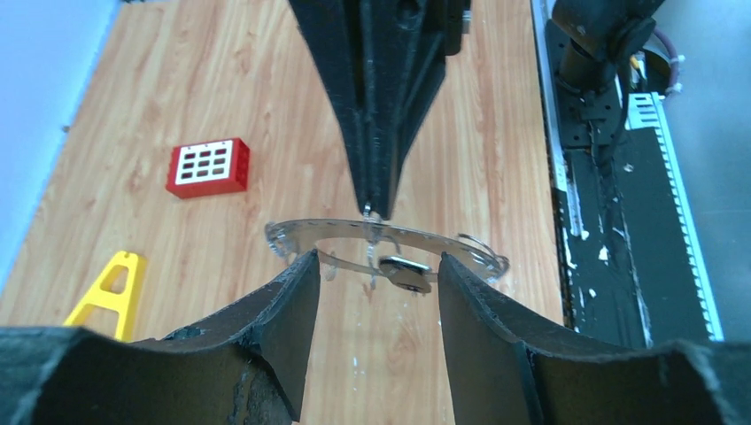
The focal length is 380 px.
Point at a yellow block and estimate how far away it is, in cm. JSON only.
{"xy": [100, 297], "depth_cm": 46.4}
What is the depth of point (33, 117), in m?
0.57
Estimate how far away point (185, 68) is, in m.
0.61
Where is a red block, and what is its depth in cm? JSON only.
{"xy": [210, 166], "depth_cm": 48.7}
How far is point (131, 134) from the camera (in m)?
0.57
